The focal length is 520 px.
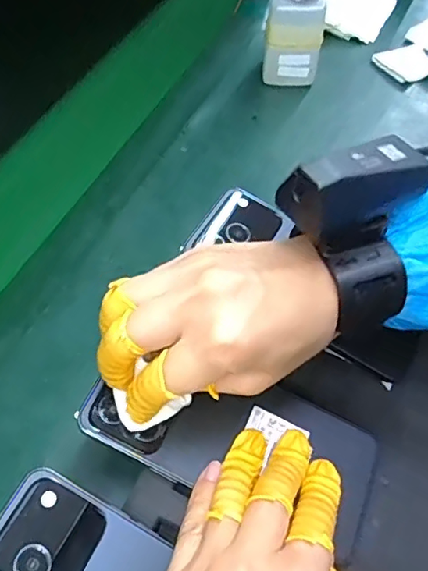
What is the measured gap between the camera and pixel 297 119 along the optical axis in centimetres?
51.0

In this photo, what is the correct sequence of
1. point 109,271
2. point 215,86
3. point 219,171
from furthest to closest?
point 215,86, point 219,171, point 109,271

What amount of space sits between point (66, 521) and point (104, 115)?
14.91 inches

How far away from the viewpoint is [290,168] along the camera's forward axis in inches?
18.67

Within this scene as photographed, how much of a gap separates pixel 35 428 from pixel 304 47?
41.6 cm

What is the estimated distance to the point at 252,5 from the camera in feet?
1.98

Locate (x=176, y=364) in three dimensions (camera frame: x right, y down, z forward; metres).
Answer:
(-0.018, 0.036, 0.234)

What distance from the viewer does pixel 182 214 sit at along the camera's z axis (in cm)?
43.5

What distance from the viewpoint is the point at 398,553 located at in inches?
11.32

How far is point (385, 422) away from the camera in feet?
1.08

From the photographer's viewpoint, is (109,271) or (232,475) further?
(109,271)

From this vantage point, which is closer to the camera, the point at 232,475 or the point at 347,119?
the point at 232,475

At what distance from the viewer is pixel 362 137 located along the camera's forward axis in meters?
0.50

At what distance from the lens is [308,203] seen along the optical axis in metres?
0.24

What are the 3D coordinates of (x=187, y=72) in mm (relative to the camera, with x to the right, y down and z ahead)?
(-30, -225, 553)

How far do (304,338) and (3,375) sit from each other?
0.21 metres

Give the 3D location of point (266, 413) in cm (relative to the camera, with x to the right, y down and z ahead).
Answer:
(3.0, 7.5, 30.8)

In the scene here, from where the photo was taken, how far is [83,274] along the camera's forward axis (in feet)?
1.31

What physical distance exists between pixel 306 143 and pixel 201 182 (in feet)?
0.35

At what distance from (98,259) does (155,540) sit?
21.8cm

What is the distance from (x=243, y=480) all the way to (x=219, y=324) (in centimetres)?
9.1

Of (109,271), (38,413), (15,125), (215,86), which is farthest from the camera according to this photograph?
(15,125)

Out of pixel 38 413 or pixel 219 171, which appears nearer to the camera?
pixel 38 413
